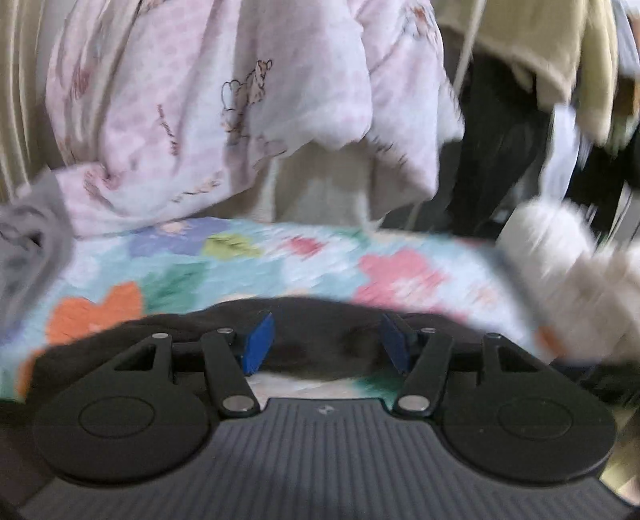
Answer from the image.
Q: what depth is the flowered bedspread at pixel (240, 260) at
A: Around 331 mm.
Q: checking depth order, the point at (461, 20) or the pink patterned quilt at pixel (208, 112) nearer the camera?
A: The pink patterned quilt at pixel (208, 112) is closer.
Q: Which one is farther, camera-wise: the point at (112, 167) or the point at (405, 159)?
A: That's the point at (405, 159).
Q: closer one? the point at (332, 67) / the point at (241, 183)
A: The point at (332, 67) is nearer.
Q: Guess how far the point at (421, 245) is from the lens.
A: About 446 mm.
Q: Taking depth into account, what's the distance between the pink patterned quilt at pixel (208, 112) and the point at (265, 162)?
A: Roughly 106 mm.
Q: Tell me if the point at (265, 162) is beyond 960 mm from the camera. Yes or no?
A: No.
